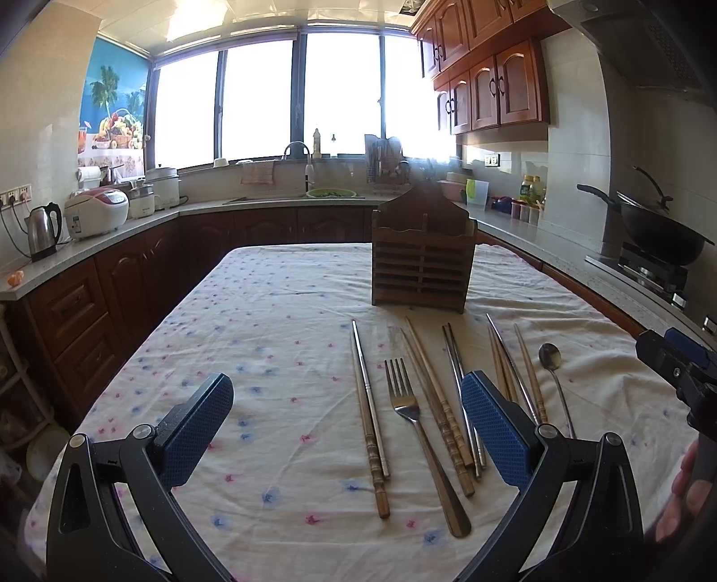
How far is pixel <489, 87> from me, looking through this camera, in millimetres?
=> 973 mm
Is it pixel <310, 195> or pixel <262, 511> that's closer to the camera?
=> pixel <262, 511>
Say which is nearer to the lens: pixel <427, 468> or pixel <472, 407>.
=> pixel <472, 407>
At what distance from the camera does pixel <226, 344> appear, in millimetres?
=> 308 mm
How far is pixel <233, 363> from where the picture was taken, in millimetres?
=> 277 mm
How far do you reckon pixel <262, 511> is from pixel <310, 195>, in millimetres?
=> 1636 mm
